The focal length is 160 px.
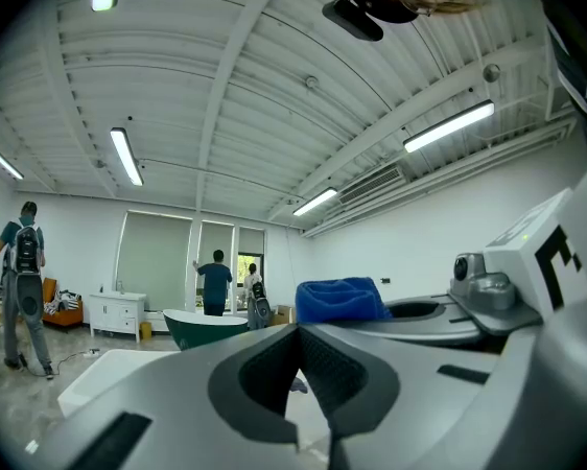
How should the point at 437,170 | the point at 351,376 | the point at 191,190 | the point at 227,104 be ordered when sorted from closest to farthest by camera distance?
the point at 351,376 < the point at 227,104 < the point at 437,170 < the point at 191,190

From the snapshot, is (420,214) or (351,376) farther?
(420,214)

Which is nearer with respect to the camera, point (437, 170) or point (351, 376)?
point (351, 376)

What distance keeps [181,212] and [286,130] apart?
9.906 ft

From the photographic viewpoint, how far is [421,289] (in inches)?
87.10

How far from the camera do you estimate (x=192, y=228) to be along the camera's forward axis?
3356 mm

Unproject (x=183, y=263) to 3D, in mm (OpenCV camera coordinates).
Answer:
(-2451, 607, 3080)

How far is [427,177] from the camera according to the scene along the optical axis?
1949 mm

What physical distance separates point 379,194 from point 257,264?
10.834 feet

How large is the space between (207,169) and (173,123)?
83.5cm

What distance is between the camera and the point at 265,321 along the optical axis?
297.9cm

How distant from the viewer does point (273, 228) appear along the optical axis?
4442 mm

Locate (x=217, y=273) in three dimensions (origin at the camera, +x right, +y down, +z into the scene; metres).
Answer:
(-1.330, 0.656, 2.574)

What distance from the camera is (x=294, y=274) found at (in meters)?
4.314

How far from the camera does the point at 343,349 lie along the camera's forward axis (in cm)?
6.4

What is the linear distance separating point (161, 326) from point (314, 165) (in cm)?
424.1

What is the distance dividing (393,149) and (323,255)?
10.361 ft

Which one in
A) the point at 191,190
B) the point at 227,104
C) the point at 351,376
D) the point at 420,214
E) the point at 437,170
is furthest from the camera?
the point at 191,190

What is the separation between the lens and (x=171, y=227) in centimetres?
311.2

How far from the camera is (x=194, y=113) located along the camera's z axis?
4.678 ft

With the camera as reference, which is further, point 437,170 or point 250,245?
point 250,245

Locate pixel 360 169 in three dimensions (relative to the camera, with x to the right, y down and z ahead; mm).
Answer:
(1182, -1171, 2584)

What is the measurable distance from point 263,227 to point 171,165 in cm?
270.6
